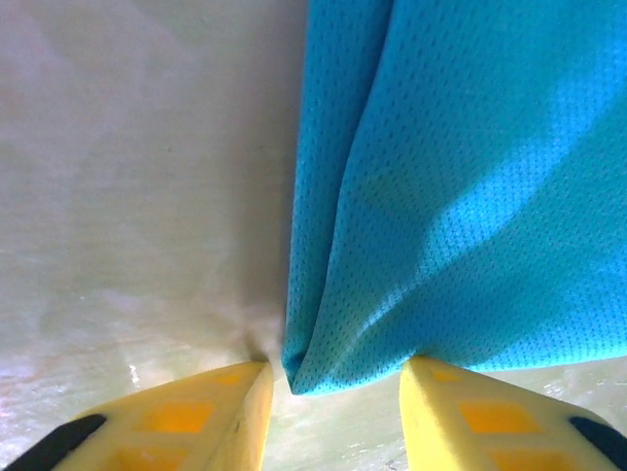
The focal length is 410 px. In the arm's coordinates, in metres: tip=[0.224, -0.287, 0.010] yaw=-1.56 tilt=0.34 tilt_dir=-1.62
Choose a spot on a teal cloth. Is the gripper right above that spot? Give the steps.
Teal cloth: at (477, 210)
Going straight down, the gripper lands at: (334, 349)
Gap right in the image: about 0.029 m
Gap up in the image: about 0.034 m
Image right, in the arm's axes = (cos(yaw), sin(yaw)) = (cos(-1.56), sin(-1.56)) = (0.011, -1.000)
Image up, in the arm's axes = (-sin(yaw), cos(yaw)) = (1.000, 0.011)
Move = gap right * image right + gap up * image up = 0.029 * (0.011, -1.000) + 0.034 * (1.000, 0.011) = (0.034, -0.029) m
New position = tip + move = (0.224, -0.287) + (0.034, -0.029) = (0.258, -0.316) m
Length of the move = sqrt(0.034^2 + (-0.029)^2) = 0.045 m
Lined up (within 0.02 m)? 0.045 >= 0.02, so no
